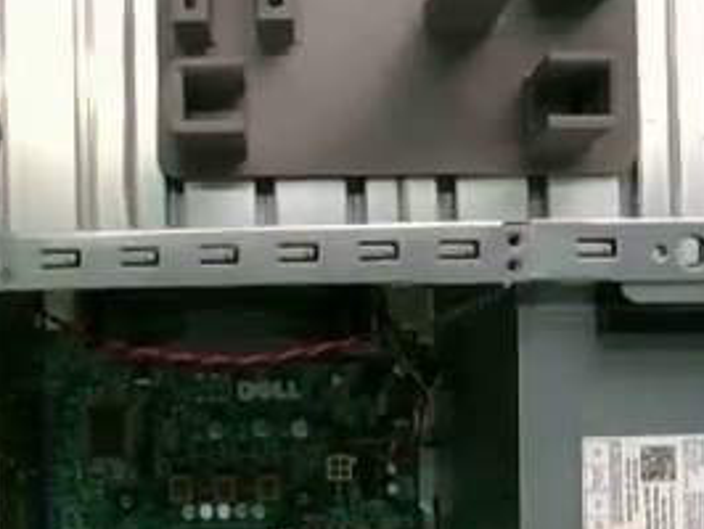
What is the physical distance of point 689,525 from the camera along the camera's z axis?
1.007 feet

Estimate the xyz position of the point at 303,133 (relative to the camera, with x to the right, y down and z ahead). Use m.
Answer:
(-0.022, -0.056, 0.465)

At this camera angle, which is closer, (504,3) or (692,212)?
(504,3)

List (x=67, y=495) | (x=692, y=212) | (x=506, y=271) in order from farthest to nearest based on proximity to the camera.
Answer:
(x=692, y=212), (x=67, y=495), (x=506, y=271)

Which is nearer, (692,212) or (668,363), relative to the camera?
(668,363)

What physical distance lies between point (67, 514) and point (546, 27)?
29.4cm

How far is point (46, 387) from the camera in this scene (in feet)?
1.416

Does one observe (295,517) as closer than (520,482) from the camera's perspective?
No

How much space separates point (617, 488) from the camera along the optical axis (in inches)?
12.08

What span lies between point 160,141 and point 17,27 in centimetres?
8.3

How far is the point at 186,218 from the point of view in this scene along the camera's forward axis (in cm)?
46.2

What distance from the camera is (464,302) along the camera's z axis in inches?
15.04

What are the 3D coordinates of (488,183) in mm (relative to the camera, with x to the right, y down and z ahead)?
(58, -34, 476)

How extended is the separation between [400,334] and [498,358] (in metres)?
0.118

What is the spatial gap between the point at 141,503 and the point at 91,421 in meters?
0.041

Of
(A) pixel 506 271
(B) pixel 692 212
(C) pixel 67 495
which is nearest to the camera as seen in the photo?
(A) pixel 506 271

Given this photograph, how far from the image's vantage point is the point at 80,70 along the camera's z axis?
467 mm

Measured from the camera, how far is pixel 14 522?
37.6 centimetres

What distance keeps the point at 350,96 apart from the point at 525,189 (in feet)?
0.283

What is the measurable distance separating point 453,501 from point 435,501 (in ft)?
0.116

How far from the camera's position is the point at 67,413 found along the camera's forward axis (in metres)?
0.432

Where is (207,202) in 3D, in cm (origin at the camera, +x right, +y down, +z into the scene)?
(-6.4, -2.7, 46.4)

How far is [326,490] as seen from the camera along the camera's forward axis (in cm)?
43.6
